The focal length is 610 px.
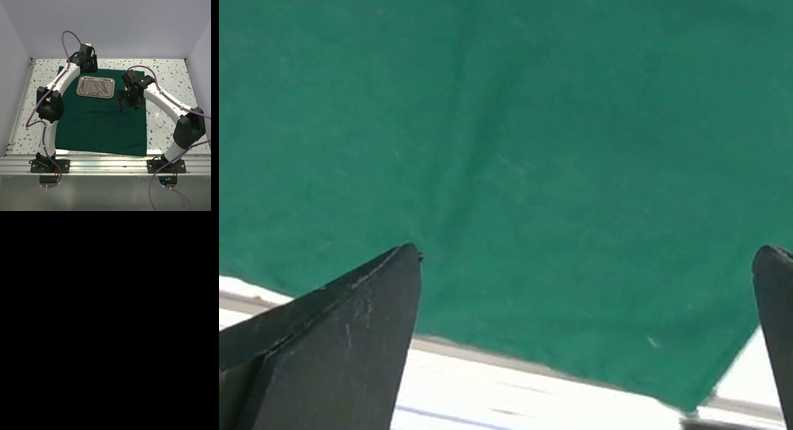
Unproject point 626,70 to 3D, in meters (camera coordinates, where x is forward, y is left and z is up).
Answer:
(0.243, -0.049, 0.059)

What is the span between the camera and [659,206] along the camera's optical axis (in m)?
0.282

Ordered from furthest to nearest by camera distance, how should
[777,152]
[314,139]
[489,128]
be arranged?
1. [314,139]
2. [489,128]
3. [777,152]

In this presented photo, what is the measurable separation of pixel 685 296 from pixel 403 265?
0.691 ft

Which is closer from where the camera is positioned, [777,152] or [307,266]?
[777,152]

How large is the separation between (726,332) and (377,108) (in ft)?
0.701

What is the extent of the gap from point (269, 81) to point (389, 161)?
0.204 ft

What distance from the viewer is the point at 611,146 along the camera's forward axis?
0.876 feet

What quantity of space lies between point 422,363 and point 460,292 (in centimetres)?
7.8

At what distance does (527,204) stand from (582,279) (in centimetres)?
5.4

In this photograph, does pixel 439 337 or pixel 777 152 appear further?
pixel 439 337

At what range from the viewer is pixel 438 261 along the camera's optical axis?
1.089 ft

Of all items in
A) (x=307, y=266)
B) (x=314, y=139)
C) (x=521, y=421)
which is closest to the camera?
(x=314, y=139)

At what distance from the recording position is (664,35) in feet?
0.752

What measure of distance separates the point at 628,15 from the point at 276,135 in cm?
17.5

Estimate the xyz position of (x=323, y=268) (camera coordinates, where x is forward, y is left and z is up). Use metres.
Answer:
(0.353, 0.099, -0.029)

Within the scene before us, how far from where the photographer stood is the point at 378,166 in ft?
0.987

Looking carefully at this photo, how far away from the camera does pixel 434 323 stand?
0.363 meters

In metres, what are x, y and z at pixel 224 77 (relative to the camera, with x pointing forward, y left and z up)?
(0.287, 0.124, 0.061)

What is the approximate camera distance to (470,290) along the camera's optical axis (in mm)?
341

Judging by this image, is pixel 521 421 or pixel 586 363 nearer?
pixel 586 363

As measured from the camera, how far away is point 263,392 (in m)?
0.084

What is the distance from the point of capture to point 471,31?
246 millimetres
